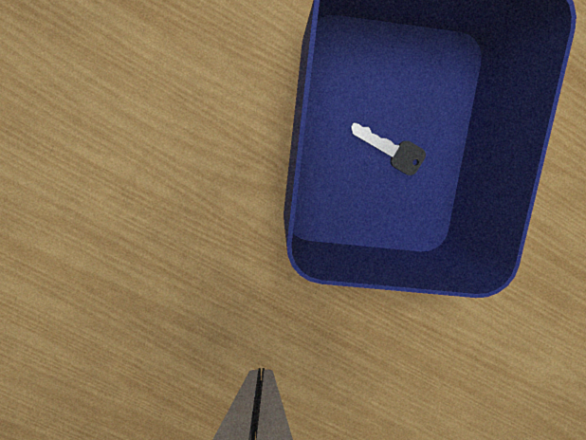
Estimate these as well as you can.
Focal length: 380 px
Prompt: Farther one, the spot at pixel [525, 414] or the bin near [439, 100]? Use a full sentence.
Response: Comparing the bin near [439, 100] and the spot at pixel [525, 414], the more distant object is the spot at pixel [525, 414].

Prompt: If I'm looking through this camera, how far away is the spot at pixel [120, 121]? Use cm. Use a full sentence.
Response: The spot at pixel [120, 121] is at a depth of 23.6 cm.

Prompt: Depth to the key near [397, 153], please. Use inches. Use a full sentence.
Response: The key near [397, 153] has a depth from the camera of 9.5 in.

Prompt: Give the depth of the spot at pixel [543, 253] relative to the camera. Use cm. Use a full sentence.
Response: From where the picture was taken, the spot at pixel [543, 253] is about 26.7 cm away.

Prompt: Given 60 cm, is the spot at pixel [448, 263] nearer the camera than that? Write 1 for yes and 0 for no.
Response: 1

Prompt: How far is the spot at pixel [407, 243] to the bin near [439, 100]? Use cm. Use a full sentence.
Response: As the crow flies, the spot at pixel [407, 243] to the bin near [439, 100] is 9.3 cm.

